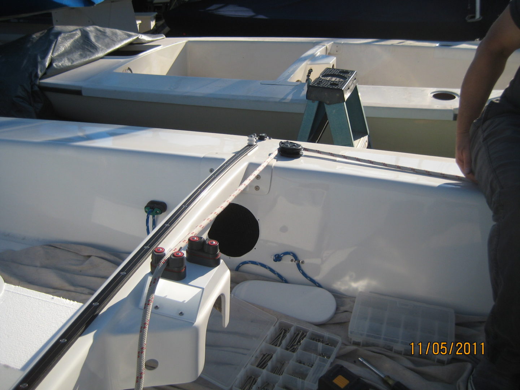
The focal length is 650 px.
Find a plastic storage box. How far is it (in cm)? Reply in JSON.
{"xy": [402, 326], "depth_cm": 189.9}
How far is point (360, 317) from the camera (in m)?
1.929
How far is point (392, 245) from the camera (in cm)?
191.8
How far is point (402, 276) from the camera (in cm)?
194.4
